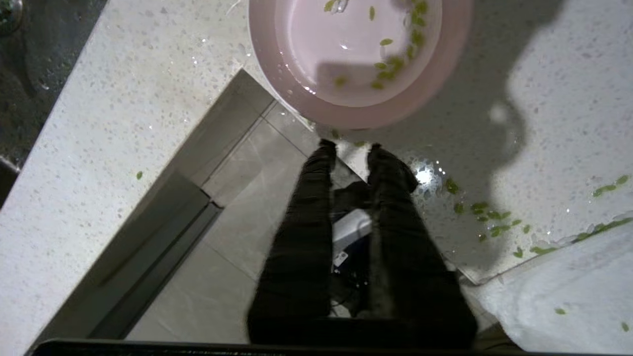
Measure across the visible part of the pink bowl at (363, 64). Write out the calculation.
Real span ≈ 12.8 cm
Edge pixels: (259, 64), (455, 64)
Span in pixels = 455 - 259 = 196 px
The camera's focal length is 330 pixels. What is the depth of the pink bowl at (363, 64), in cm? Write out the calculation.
Distance from the camera = focal length * real span / span in pixels = 330 * 12.8 / 196 = 21.6 cm
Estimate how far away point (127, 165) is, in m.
0.284
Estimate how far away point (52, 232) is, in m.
0.329
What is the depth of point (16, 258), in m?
0.355
